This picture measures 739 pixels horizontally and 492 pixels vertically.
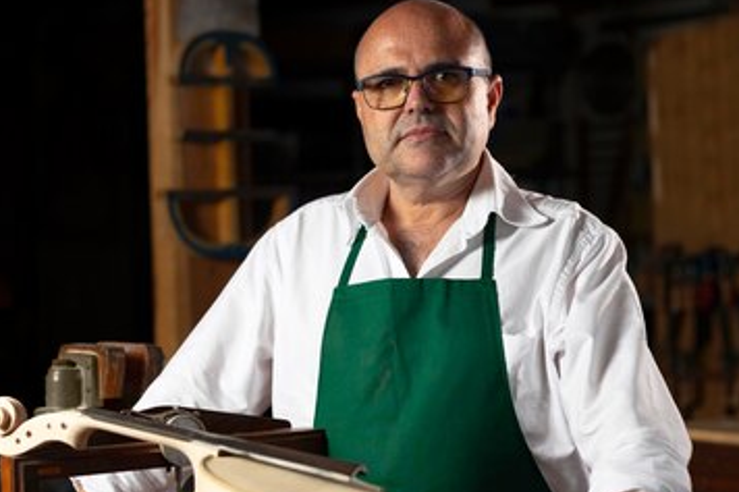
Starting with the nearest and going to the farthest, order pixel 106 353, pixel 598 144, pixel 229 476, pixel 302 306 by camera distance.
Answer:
pixel 229 476, pixel 106 353, pixel 302 306, pixel 598 144

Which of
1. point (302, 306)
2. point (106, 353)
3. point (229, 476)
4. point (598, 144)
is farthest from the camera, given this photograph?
point (598, 144)

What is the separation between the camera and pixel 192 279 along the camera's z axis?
17.9 feet

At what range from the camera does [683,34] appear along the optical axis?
777 cm

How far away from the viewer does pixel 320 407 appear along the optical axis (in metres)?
2.94

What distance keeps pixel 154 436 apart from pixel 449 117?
850 mm

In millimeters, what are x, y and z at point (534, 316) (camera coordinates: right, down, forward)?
(266, 114, 2828)

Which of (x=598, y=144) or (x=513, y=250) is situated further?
(x=598, y=144)

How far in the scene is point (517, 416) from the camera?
281cm

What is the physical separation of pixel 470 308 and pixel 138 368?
0.58 metres

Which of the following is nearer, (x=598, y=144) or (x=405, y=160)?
(x=405, y=160)

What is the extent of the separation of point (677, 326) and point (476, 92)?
4.68 m

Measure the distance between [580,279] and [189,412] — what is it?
2.26 feet

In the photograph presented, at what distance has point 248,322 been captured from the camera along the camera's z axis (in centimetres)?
305

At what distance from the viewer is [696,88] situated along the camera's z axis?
7705 mm

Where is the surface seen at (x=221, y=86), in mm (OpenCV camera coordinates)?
(-465, -500, 5478)

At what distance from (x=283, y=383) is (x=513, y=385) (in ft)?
1.44

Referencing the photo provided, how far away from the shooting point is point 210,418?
2566 mm

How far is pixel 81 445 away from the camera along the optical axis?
2.37 metres

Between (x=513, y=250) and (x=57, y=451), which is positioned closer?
(x=57, y=451)

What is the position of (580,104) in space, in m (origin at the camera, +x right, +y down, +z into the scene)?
(1.14, -0.77, 9.58)

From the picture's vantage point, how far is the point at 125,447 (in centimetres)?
243

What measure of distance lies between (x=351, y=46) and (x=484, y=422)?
6.66 metres
